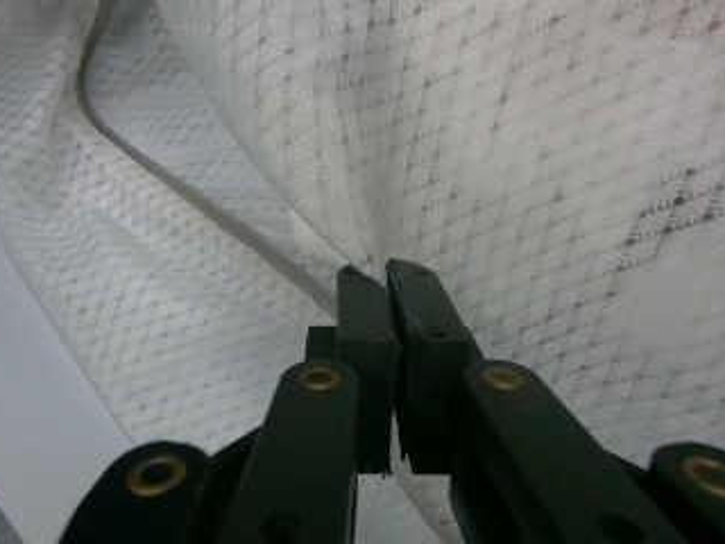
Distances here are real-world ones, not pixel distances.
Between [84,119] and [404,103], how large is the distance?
149 mm

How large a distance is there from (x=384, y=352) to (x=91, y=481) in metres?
0.15

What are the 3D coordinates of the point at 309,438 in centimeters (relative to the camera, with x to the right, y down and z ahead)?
(-0.7, 2.1, 6.0)

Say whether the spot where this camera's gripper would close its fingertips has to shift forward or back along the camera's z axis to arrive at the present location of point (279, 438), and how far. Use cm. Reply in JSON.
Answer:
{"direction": "back", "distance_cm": 5.3}

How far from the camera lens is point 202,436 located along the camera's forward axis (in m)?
0.17

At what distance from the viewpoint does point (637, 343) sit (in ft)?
0.45

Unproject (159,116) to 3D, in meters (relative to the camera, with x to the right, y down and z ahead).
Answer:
(-0.089, -0.068, 0.210)

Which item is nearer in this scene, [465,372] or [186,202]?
[465,372]

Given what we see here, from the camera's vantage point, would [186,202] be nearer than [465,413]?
No

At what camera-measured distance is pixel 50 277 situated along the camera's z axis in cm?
18.7

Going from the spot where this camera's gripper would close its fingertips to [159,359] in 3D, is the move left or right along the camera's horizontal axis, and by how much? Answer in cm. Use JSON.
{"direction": "left", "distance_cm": 7.7}

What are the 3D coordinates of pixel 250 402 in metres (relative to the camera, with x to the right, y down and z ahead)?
(-0.039, 0.045, 0.170)

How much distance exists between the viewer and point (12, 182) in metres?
0.20

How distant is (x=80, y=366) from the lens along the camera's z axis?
0.18 m

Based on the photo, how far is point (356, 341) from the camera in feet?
0.27

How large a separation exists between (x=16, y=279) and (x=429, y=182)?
0.17 metres

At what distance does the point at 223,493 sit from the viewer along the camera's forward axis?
6.2cm

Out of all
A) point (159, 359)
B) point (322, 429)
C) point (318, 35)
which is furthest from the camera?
point (159, 359)

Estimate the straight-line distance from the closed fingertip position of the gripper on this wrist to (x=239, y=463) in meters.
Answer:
0.06

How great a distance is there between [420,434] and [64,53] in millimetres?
216

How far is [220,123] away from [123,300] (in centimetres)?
8.5

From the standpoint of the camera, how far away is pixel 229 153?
0.670 ft

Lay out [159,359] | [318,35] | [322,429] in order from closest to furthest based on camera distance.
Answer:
[322,429], [318,35], [159,359]

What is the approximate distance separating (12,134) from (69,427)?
0.400 ft

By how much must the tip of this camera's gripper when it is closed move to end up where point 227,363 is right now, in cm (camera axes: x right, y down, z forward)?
(-5.2, 2.6, 6.2)

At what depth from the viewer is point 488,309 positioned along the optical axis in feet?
0.49

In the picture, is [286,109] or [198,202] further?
[198,202]
